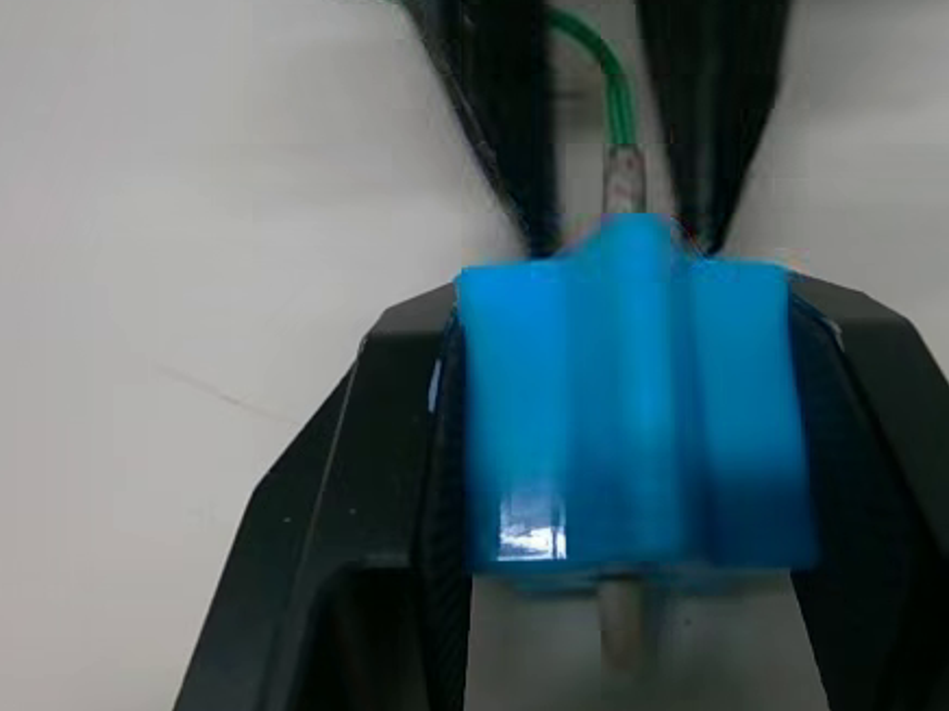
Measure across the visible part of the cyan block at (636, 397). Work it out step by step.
True size ≈ 2.9 cm
Edge pixels: (470, 410), (798, 386)
Size in the image = √((798 - 470)² + (410 - 386)²) = 329 px
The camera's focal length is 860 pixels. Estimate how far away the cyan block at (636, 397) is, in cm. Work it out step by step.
Depth = focal length · true size / size in the image = 860 · 2.9 / 329 = 7.6 cm
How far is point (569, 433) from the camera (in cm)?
7.4
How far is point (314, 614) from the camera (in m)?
0.057
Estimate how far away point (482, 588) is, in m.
0.088
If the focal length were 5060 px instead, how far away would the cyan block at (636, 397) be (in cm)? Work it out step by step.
Depth = focal length · true size / size in the image = 5060 · 2.9 / 329 = 44.6 cm
